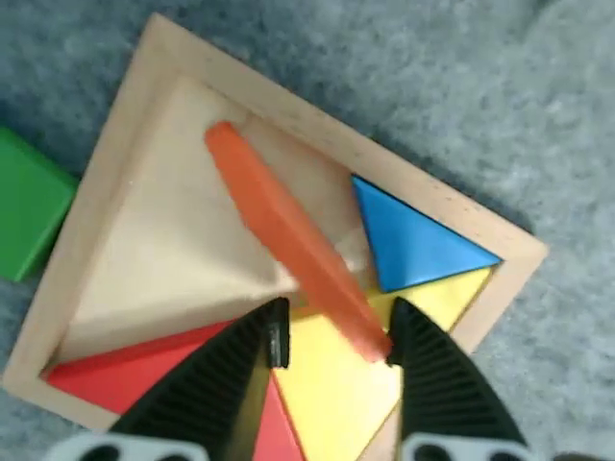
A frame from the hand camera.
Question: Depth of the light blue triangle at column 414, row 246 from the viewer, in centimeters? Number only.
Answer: 12.0

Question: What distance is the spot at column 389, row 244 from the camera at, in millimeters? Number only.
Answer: 120

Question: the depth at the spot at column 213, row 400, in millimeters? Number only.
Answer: 86

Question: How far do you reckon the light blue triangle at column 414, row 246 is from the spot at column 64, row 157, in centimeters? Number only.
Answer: 10.2

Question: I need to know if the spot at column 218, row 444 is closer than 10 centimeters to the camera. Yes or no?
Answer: Yes

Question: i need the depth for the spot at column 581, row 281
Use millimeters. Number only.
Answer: 131

